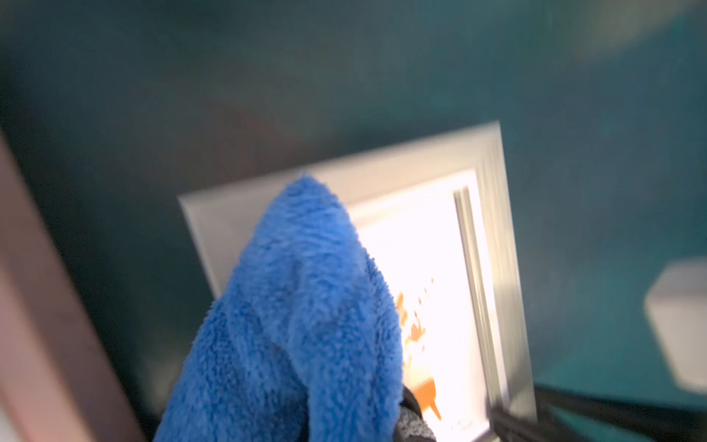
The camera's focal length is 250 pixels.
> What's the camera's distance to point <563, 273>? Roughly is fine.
7 inches.
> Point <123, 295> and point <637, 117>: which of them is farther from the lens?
Point <637, 117>.
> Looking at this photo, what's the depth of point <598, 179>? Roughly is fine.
7 inches.
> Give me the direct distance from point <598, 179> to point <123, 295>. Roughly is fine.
11 inches.
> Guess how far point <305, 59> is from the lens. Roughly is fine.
4 inches.
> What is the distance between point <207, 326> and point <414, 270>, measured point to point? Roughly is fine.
4 inches.
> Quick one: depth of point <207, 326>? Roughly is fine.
3 inches.
